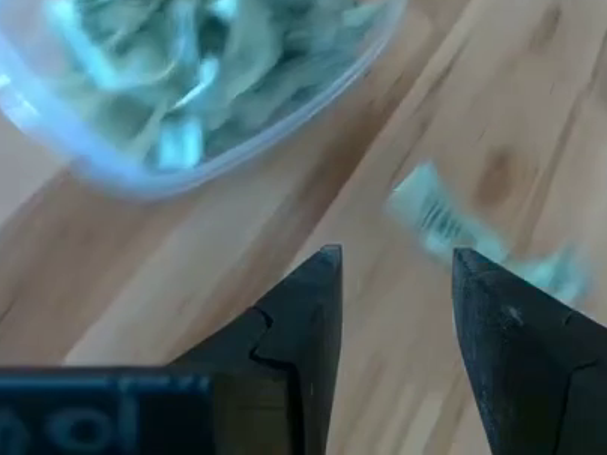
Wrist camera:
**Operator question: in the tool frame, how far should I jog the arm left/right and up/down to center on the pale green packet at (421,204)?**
17mm to the right, 26mm down.

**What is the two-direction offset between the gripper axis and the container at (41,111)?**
100mm to the left, 30mm up.

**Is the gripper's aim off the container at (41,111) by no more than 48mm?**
No.

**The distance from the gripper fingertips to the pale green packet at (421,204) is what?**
About 112mm.

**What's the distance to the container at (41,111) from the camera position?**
About 135mm.

